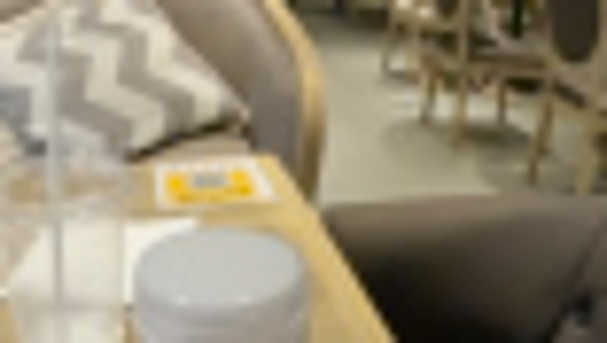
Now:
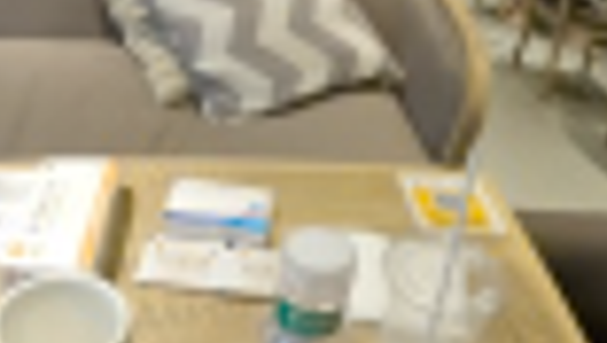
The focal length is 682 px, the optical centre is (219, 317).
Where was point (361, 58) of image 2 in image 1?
[200, 102]
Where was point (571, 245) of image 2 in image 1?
[415, 232]
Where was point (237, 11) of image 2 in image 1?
[66, 71]
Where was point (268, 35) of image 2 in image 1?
[96, 89]
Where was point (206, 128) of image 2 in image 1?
hidden
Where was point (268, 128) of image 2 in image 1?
hidden
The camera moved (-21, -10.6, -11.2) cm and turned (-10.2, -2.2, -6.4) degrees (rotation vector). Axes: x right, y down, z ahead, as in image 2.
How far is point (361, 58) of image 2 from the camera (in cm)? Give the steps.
Same point in image 1: (200, 102)
Lens distortion: too large to triangulate
Depth by eye ≈ 125.6 cm
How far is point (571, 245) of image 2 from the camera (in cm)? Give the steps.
Same point in image 1: (415, 232)
Lens distortion: too large to triangulate
Depth by eye ≈ 84.3 cm
